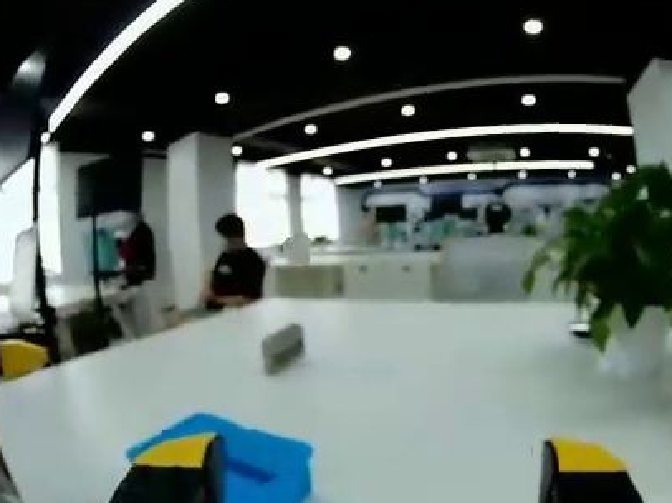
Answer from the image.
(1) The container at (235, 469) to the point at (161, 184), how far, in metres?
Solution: 4.95 m
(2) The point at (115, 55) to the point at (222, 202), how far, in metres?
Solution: 2.55 m
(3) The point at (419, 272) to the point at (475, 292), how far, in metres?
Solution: 1.07 m
